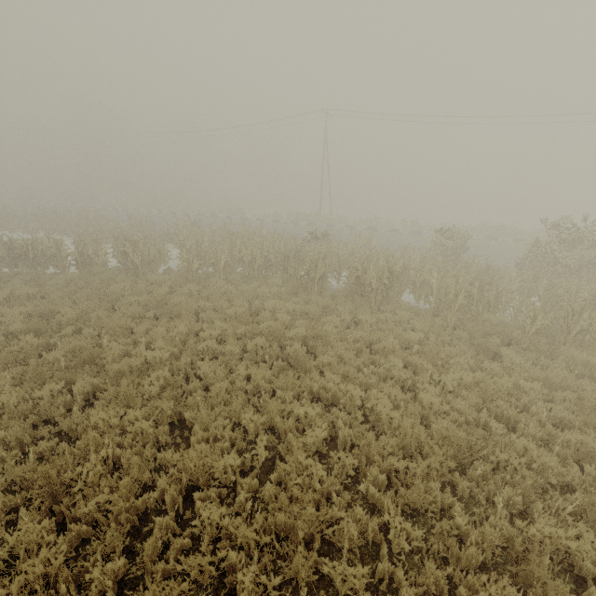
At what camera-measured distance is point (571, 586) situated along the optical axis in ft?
12.2

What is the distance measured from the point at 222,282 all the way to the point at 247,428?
27.1 feet

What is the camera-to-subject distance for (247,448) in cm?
550

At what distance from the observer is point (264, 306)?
11398 mm

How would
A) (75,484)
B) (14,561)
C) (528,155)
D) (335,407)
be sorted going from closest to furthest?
(14,561) → (75,484) → (335,407) → (528,155)

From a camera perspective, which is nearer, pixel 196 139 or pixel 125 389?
pixel 125 389

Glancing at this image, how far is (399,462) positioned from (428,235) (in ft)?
90.2

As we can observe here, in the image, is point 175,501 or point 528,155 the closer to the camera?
point 175,501

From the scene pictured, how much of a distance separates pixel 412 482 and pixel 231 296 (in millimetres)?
8704

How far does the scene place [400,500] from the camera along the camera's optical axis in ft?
14.8

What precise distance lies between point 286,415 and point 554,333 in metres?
9.61

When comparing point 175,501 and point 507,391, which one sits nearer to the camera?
point 175,501

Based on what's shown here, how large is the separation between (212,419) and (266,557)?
246cm

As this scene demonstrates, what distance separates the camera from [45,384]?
6746mm

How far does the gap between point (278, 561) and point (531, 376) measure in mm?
7195

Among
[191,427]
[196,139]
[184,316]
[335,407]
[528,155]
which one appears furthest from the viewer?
[528,155]

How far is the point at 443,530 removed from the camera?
408 cm

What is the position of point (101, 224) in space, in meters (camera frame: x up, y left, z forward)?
(6.09, 16.32, 24.81)

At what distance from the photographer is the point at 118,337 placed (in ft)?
28.6

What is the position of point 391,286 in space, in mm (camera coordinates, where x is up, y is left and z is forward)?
(470, -3776, 12023)

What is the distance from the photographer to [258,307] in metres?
11.1
